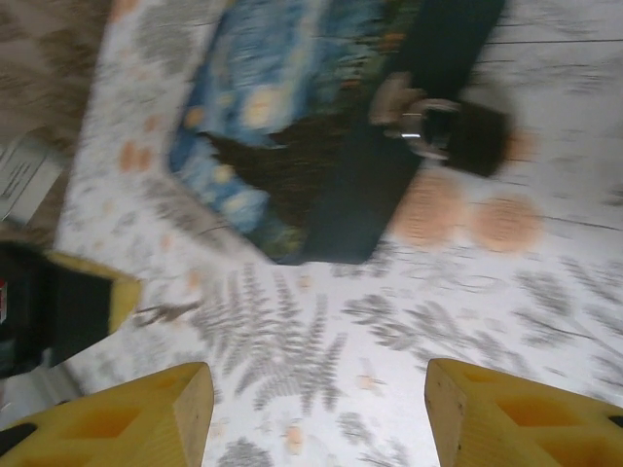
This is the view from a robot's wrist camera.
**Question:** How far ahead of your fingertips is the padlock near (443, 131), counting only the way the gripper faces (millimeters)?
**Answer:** Around 116 millimeters to go.

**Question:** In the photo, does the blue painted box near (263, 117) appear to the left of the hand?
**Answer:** yes

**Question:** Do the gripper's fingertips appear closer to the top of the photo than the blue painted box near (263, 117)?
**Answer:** No.

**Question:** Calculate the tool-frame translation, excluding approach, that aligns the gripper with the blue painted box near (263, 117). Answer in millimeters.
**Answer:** To center the blue painted box near (263, 117) on the tool axis, the gripper moves 25 millimeters to the left and 45 millimeters up.

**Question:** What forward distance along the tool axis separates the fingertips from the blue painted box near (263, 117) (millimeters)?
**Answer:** Approximately 123 millimeters.

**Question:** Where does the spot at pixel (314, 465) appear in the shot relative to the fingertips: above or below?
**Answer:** The spot at pixel (314, 465) appears below the fingertips in the shot.

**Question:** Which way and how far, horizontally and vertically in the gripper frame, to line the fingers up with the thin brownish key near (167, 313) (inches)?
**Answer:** It's 5.3 inches to the left and 5.6 inches down.

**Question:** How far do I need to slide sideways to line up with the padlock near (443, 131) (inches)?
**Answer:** That's 2.4 inches to the right.

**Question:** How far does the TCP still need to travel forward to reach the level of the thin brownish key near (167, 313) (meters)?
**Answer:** 0.216 meters more.

